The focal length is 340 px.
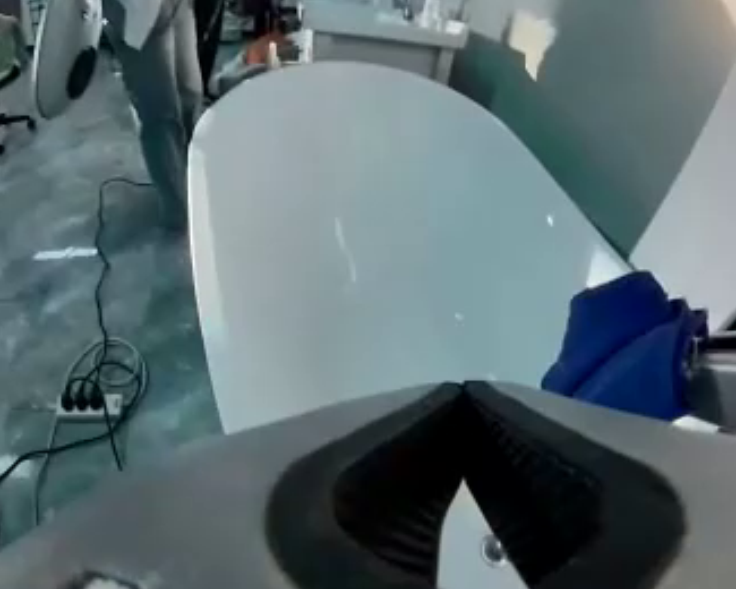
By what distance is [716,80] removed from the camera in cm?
33.0

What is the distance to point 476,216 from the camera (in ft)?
2.623

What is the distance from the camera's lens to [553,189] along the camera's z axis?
62.9cm

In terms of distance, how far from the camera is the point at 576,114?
69.3 centimetres

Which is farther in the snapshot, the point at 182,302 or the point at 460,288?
the point at 182,302

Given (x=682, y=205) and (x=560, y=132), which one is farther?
(x=560, y=132)

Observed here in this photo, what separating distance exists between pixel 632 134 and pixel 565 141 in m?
0.222

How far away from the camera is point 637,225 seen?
0.587 m

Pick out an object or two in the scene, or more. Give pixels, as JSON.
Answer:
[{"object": "blue cloth", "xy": [628, 343]}, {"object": "bathtub", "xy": [352, 257]}]

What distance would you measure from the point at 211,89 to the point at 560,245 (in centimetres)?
276.0

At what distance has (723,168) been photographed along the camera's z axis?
0.984 ft

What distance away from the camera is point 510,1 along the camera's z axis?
32.29 inches

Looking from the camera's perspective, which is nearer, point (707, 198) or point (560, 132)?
point (707, 198)

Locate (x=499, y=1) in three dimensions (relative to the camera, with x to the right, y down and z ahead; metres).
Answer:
(0.413, -1.038, 0.868)

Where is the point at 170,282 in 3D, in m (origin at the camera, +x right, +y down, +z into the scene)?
(-0.963, -0.034, 1.662)

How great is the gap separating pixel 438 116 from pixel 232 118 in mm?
479

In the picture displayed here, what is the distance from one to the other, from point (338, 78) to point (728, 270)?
893mm

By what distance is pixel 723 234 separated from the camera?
328 millimetres
